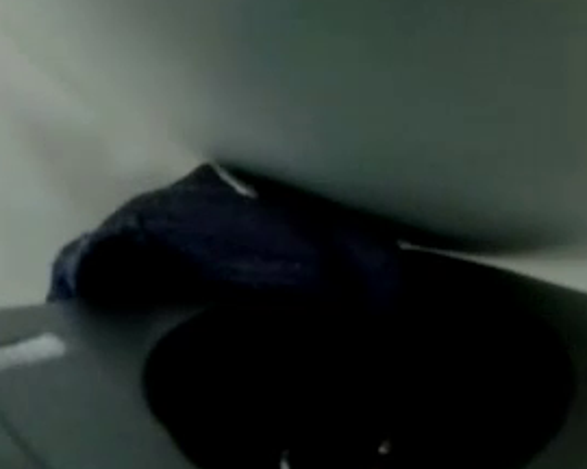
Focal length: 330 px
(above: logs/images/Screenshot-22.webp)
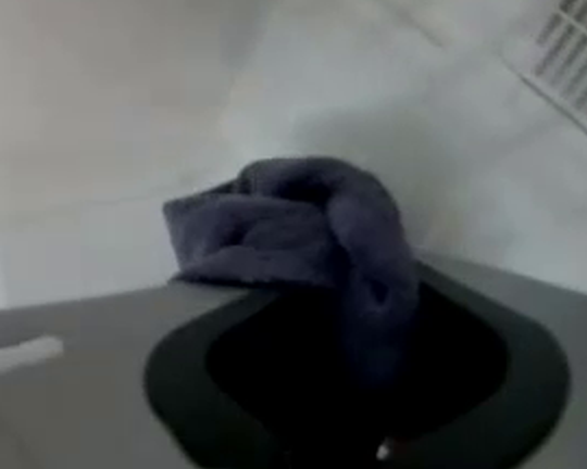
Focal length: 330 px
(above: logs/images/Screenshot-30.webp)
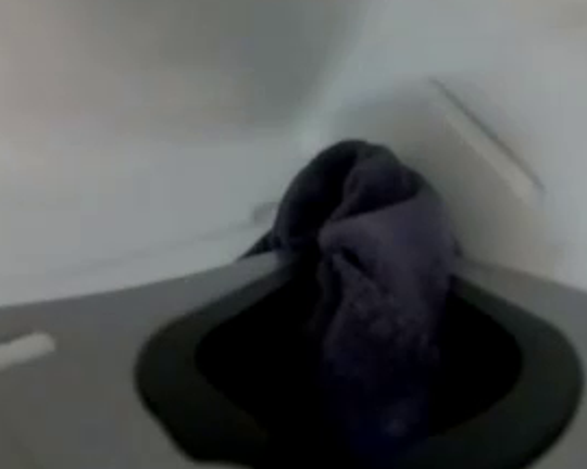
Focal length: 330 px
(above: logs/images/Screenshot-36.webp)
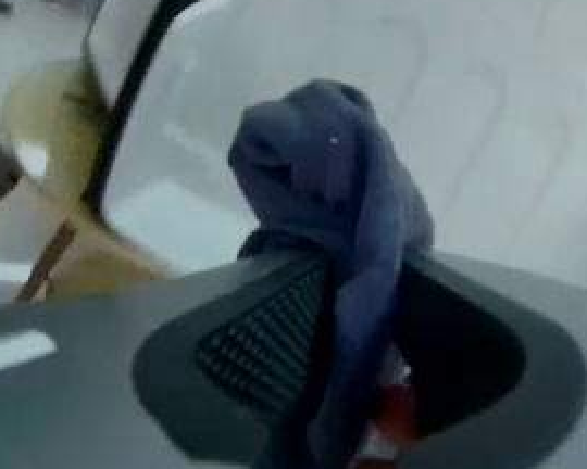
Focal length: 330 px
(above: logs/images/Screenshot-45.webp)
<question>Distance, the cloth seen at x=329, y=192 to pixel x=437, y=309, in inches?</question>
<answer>2.0</answer>
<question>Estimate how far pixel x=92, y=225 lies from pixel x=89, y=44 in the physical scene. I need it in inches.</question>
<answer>14.6</answer>
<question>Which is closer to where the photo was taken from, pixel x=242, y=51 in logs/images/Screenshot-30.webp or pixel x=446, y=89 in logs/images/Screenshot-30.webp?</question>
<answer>pixel x=446, y=89 in logs/images/Screenshot-30.webp</answer>
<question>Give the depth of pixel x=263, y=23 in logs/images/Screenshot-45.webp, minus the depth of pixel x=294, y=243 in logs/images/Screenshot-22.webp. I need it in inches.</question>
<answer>2.3</answer>
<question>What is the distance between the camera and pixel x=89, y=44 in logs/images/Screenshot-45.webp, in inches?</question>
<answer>17.3</answer>
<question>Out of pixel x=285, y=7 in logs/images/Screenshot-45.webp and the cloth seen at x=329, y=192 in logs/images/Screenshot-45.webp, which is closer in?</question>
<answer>cloth seen at x=329, y=192 in logs/images/Screenshot-45.webp</answer>
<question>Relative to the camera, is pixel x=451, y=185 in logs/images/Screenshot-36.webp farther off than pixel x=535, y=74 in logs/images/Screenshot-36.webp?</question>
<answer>Yes.</answer>
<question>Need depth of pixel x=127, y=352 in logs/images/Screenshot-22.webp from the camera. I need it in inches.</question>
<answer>3.1</answer>
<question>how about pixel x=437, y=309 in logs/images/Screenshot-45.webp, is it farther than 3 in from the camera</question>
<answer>Yes.</answer>
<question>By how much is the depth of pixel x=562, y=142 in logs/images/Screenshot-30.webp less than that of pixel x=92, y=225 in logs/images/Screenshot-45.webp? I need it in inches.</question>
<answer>7.2</answer>
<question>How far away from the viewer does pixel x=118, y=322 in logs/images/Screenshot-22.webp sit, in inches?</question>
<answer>3.5</answer>
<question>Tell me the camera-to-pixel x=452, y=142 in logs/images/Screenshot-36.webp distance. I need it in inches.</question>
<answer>3.9</answer>
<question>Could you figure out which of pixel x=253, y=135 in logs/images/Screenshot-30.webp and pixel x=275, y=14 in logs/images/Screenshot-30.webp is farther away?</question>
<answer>pixel x=253, y=135 in logs/images/Screenshot-30.webp</answer>
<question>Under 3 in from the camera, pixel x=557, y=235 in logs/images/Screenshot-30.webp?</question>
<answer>No.</answer>
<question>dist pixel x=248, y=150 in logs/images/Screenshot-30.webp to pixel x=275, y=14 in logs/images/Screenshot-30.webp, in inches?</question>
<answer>3.2</answer>
